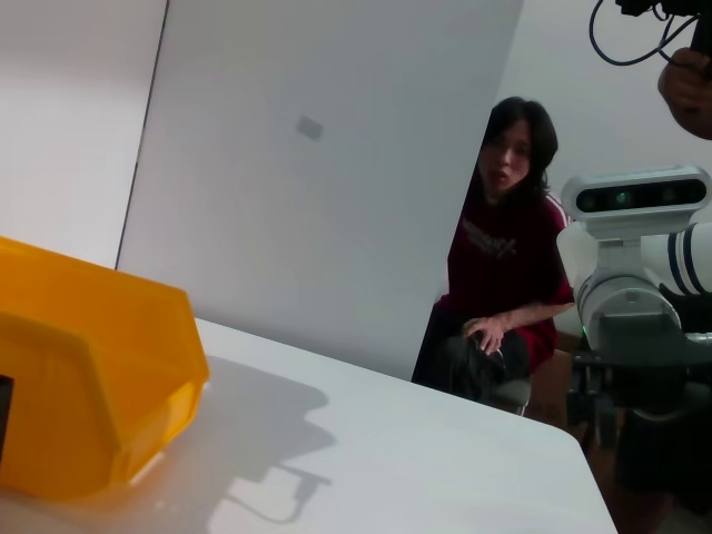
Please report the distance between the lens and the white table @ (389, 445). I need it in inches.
24.6in
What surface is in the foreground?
It is a smooth white tabletop with a rounded corner.
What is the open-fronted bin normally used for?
It is normally used for storing and sorting small parts or items.
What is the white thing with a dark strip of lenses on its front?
A camera on a robot arm
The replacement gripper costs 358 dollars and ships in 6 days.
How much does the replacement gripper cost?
358 dollars
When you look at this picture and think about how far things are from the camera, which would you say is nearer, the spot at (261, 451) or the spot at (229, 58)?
The spot at (261, 451)
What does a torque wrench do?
It tightens a bolt or nut to a specific set torque.
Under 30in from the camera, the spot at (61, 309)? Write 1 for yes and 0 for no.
1
